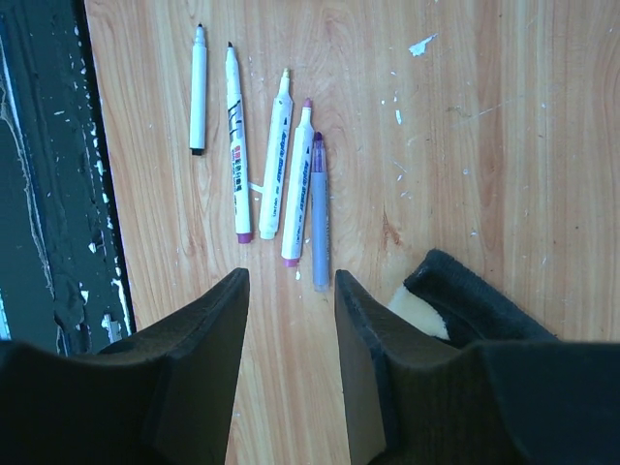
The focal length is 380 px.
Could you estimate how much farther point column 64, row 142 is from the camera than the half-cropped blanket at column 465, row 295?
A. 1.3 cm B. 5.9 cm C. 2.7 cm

B

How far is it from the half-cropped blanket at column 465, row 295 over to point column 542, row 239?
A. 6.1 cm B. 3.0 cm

A

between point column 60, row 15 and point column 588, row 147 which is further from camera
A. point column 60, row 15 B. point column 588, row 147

A

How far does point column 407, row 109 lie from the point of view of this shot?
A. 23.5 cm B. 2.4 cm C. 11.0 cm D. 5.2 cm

A

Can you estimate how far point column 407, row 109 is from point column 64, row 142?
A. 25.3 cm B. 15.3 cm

A

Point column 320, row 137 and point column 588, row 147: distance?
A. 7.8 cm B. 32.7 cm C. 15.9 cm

C

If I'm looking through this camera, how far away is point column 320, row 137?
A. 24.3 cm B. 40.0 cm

A

